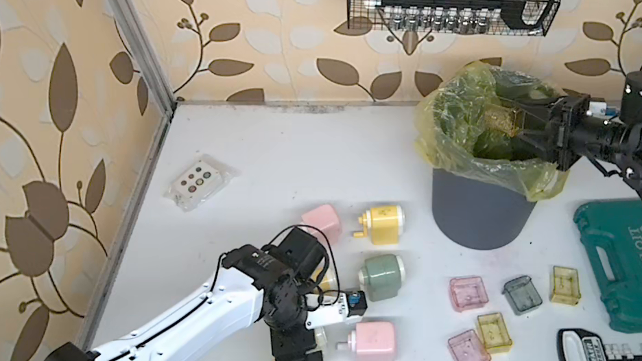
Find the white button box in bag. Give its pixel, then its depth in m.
(201, 177), 1.051 m
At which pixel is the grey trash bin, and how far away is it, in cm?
(471, 215), 100.9 cm
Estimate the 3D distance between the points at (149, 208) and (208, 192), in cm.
13.1
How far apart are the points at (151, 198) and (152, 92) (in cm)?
27.9
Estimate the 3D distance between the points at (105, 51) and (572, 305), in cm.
103.4
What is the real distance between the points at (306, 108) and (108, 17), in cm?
45.6
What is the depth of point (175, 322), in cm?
50.1
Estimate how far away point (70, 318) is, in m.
0.903
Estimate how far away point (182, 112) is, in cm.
123.2
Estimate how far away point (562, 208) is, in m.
1.036
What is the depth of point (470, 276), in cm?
95.3
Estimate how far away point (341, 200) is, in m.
1.056
